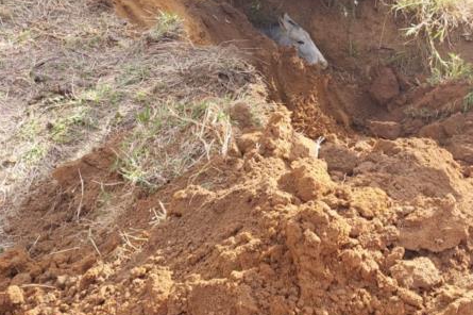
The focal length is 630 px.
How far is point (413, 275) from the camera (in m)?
2.039
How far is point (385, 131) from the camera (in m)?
3.863
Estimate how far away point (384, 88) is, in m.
4.344
